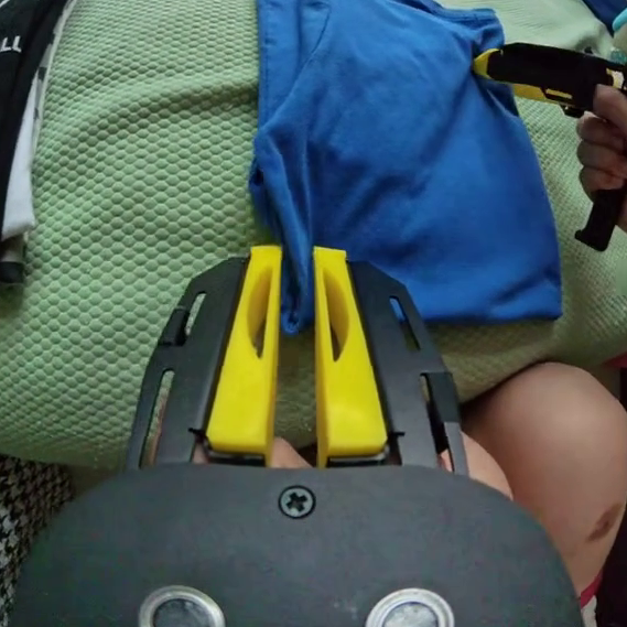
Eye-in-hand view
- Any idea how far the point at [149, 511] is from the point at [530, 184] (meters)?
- Approximately 0.326 meters
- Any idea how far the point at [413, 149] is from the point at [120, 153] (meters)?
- Approximately 0.211 meters
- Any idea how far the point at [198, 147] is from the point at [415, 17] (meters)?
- Approximately 0.258 meters
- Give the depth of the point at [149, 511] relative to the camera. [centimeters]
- Approximately 4.8 centimeters
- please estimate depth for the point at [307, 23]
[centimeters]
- Approximately 17.8 centimeters
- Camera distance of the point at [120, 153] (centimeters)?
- Approximately 16.1 centimeters
